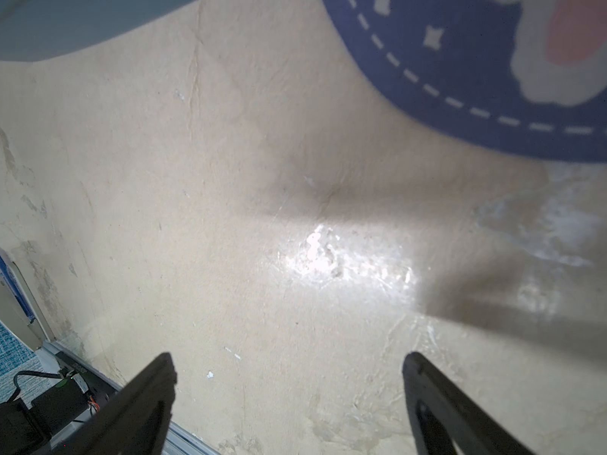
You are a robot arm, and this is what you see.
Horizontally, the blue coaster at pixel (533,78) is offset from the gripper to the right.
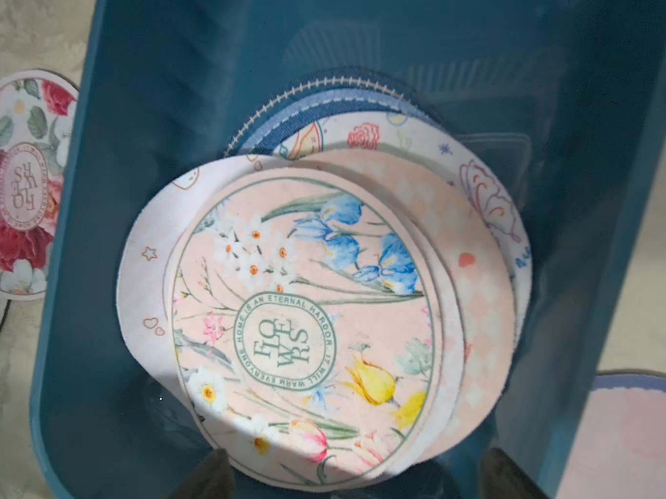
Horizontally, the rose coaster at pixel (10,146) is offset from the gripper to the left.
